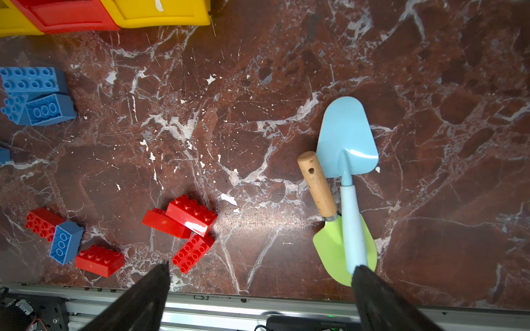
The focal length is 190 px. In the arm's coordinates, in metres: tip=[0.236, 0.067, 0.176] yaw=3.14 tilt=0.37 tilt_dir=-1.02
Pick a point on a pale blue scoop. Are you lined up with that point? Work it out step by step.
Pale blue scoop: pixel (346, 151)
Spot straight below the gripper: (280, 185)
Error right in the image ≈ 0.081 m
Error up in the image ≈ 0.046 m
Image right, in the arm's axes = (cos(yaw), sin(yaw)) = (cos(3.14), sin(3.14)) = (-1.000, 0.002)
Image up, in the arm's axes = (-sin(yaw), cos(yaw)) = (-0.002, -1.000)
Move = error right * image right + error up * image up = 0.081 * (-1.000, 0.002) + 0.046 * (-0.002, -1.000) = (-0.081, -0.046) m
Goal = tip + move = (0.236, 0.067) + (-0.081, -0.046) = (0.155, 0.021) m
Distance to move = sqrt((-0.081)^2 + (-0.046)^2) = 0.093 m
Lined up (within 0.02 m)? 0.093 >= 0.02, so no
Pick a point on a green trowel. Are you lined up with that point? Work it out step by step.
Green trowel: pixel (328, 240)
Spot straight below the gripper: (280, 185)
Error right in the image ≈ 0.064 m
Error up in the image ≈ -0.066 m
Image right, in the arm's axes = (cos(yaw), sin(yaw)) = (cos(3.14), sin(3.14)) = (-1.000, 0.002)
Image up, in the arm's axes = (-sin(yaw), cos(yaw)) = (-0.002, -1.000)
Move = error right * image right + error up * image up = 0.064 * (-1.000, 0.002) + (-0.066) * (-0.002, -1.000) = (-0.064, 0.066) m
Goal = tip + move = (0.236, 0.067) + (-0.064, 0.066) = (0.172, 0.133) m
Distance to move = sqrt((-0.064)^2 + 0.066^2) = 0.092 m
Lined up (within 0.02 m)? 0.092 >= 0.02, so no
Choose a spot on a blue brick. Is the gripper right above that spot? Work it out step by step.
Blue brick: pixel (69, 231)
Spot straight below the gripper: (280, 185)
Error right in the image ≈ -0.354 m
Error up in the image ≈ -0.085 m
Image right, in the arm's axes = (cos(yaw), sin(yaw)) = (cos(3.14), sin(3.14)) = (-1.000, 0.002)
Image up, in the arm's axes = (-sin(yaw), cos(yaw)) = (-0.002, -1.000)
Move = error right * image right + error up * image up = -0.354 * (-1.000, 0.002) + (-0.085) * (-0.002, -1.000) = (0.354, 0.084) m
Goal = tip + move = (0.236, 0.067) + (0.354, 0.084) = (0.590, 0.151) m
Distance to move = sqrt(0.354^2 + 0.084^2) = 0.364 m
Lined up (within 0.02 m)? 0.364 >= 0.02, so no
